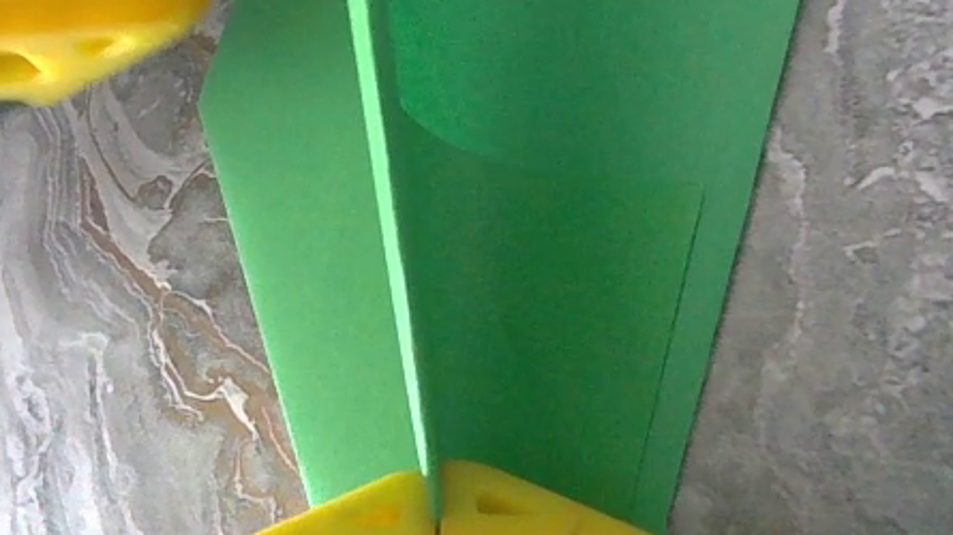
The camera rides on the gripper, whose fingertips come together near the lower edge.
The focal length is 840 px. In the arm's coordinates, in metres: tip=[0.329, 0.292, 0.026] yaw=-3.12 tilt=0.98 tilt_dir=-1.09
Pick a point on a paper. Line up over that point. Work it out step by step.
Paper: at (598, 1)
Where the gripper would land: (476, 511)
Error right in the picture ≈ 0.024 m
Error up in the picture ≈ 0.059 m
Picture right, in the arm's axes = (cos(yaw), sin(yaw)) = (cos(-3.12), sin(-3.12)) = (-1.000, -0.022)
Picture up, in the arm's axes = (-sin(yaw), cos(yaw)) = (0.022, -1.000)
Move = error right × picture right + error up × picture up = 0.024 × (-1.000, -0.022) + 0.059 × (0.022, -1.000) = (-0.023, -0.060) m
Goal = tip + move = (0.329, 0.292) + (-0.023, -0.060) = (0.306, 0.232) m
Distance to move = √((-0.023)² + (-0.060)²) = 0.064 m
Lined up before moving (within 0.02 m)? 0.064 ≥ 0.02, so no
